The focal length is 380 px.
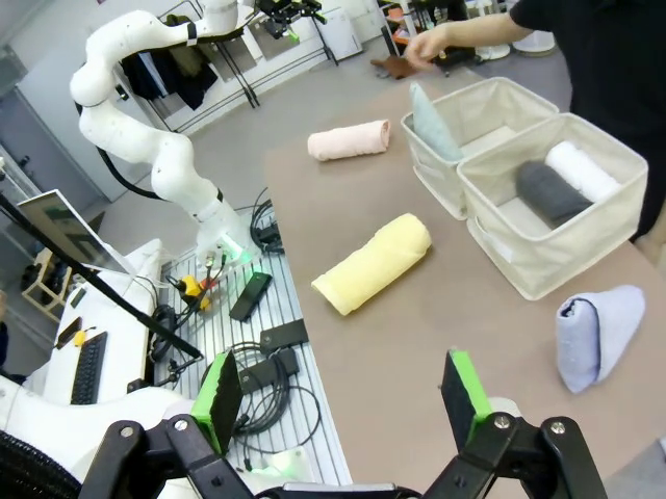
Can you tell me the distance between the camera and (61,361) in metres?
1.06

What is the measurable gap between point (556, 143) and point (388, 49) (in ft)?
11.28

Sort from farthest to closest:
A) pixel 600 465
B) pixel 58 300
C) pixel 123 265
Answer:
pixel 58 300
pixel 123 265
pixel 600 465

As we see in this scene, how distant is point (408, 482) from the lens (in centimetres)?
45.4

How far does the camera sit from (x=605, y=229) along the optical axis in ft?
1.57

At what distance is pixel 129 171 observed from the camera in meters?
4.05

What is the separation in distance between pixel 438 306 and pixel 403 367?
121mm

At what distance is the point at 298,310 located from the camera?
3.029 ft

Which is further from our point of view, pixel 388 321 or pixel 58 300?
pixel 58 300

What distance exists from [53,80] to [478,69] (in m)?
4.35

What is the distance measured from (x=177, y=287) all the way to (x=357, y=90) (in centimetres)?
279.2

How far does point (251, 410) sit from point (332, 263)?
0.38 metres

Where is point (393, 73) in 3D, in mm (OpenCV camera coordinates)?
(550, -1694, 3167)

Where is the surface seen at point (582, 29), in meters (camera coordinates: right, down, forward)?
(0.454, -0.417, 0.491)

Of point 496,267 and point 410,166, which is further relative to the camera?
point 410,166

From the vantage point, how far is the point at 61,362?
105.2cm

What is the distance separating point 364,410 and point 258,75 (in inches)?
170.91

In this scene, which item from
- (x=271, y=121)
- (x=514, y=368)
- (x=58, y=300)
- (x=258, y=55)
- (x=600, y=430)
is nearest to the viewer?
(x=600, y=430)

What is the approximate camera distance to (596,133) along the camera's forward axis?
1.758ft

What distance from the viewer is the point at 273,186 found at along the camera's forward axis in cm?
105.7

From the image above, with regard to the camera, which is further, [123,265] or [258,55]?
[258,55]

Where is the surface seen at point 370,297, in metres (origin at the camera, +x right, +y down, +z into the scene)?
(0.067, 0.073, 0.680)

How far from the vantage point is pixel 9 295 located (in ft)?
6.78
